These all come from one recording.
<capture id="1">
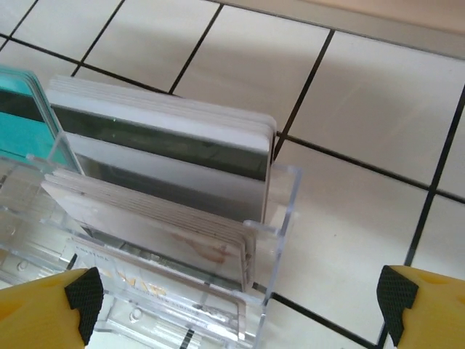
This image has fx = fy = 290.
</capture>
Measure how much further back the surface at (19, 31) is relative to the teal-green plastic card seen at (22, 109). 6.7 inches.
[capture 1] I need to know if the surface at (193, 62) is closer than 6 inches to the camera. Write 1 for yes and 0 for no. 0
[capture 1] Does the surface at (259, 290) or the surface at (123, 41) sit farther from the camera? The surface at (123, 41).
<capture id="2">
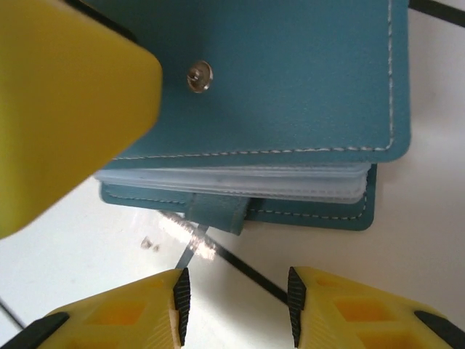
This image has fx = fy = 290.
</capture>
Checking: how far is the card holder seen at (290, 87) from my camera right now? 2.8 inches.
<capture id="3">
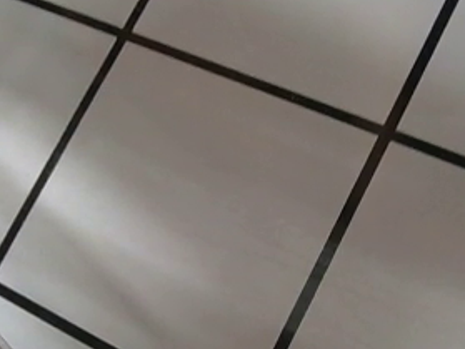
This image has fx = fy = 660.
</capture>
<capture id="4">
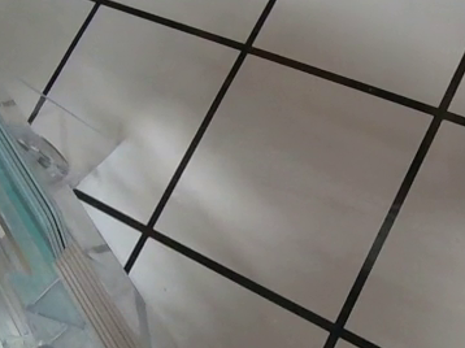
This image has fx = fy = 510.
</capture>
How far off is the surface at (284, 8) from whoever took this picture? 10.1 inches.
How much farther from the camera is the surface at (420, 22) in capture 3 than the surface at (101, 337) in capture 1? 1.5 inches.
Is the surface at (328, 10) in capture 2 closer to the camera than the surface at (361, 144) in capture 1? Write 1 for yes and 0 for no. 1
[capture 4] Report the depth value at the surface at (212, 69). 10.3 inches.
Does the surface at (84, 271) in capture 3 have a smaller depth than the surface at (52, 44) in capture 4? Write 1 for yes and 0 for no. 1
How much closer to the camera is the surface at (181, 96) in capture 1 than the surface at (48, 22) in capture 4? 3.3 inches.
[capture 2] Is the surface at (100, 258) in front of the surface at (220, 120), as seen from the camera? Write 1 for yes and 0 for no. 0
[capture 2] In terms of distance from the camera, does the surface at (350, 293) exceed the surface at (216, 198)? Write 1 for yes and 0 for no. 0
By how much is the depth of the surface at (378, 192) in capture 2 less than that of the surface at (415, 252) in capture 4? 4.2 inches.
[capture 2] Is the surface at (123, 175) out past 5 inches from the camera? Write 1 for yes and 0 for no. 0
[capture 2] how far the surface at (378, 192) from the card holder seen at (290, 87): 1.8 inches.
